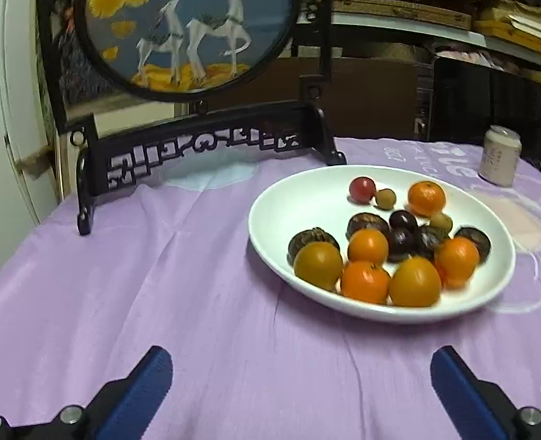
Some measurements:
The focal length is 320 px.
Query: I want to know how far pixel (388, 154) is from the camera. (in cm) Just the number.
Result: 53.7
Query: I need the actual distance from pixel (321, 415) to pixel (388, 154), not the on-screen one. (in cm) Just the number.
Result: 47.7
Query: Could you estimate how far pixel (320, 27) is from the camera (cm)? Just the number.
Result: 42.2
